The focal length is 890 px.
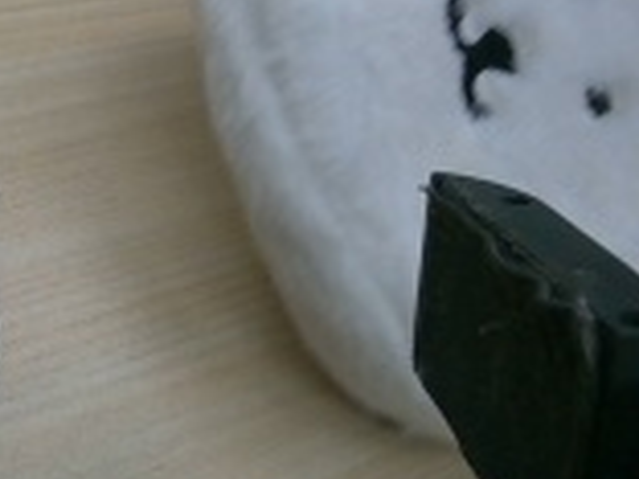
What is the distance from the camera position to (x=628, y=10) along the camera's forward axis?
0.18 metres

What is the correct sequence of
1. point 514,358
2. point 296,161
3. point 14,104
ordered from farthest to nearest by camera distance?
point 14,104 → point 296,161 → point 514,358

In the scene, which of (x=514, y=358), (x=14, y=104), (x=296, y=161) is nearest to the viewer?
(x=514, y=358)

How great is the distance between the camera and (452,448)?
0.18 m

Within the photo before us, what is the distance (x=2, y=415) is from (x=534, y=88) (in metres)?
0.11

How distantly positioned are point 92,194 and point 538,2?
92 mm

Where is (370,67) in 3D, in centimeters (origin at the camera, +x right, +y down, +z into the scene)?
(0.8, -2.9, 15.4)

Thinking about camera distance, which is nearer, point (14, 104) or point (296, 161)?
point (296, 161)

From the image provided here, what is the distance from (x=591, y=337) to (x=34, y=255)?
109 mm

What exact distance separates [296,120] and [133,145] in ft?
0.15

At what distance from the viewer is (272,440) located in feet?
0.53

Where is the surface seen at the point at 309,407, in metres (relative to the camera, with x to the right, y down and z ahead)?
(-0.003, 0.030, 0.166)

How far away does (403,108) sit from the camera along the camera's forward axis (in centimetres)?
15.8

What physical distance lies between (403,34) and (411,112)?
0.045 ft

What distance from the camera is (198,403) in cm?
15.7

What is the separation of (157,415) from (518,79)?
9.0 cm

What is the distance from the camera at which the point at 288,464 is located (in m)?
0.16

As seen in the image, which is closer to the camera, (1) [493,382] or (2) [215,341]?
(1) [493,382]

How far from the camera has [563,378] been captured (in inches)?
3.07

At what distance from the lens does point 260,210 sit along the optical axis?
0.501ft

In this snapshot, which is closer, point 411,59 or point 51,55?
point 411,59

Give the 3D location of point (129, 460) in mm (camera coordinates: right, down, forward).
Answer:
(-32, 37, 146)

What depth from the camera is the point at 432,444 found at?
6.85 inches
